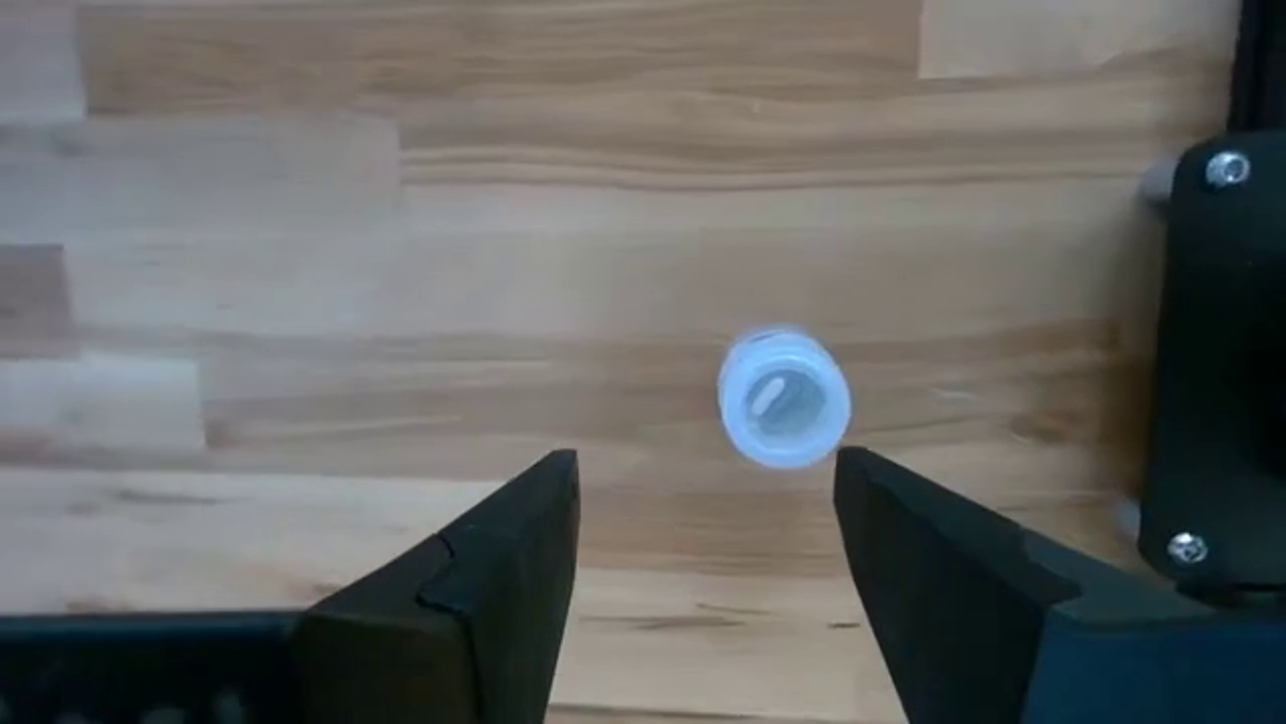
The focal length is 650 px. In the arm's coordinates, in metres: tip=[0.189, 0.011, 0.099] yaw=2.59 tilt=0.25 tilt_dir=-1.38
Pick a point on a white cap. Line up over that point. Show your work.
White cap: at (784, 385)
Where the gripper would land: (734, 397)
Offset right in the picture ≈ 0.012 m
Offset up in the picture ≈ 0.003 m
Picture right, in the arm's axes = (cos(yaw), sin(yaw)) = (cos(2.59), sin(2.59)) = (-0.852, 0.524)
Picture up, in the arm's axes = (-sin(yaw), cos(yaw)) = (-0.524, -0.852)
Move = offset right × picture right + offset up × picture up = 0.012 × (-0.852, 0.524) + 0.003 × (-0.524, -0.852) = (-0.012, 0.004) m
New position = tip + move = (0.189, 0.011) + (-0.012, 0.004) = (0.177, 0.015) m
Length of the move = √((-0.012)² + 0.004²) = 0.013 m
Lined up before the move (within 0.02 m)? 0.013 < 0.02, so yes
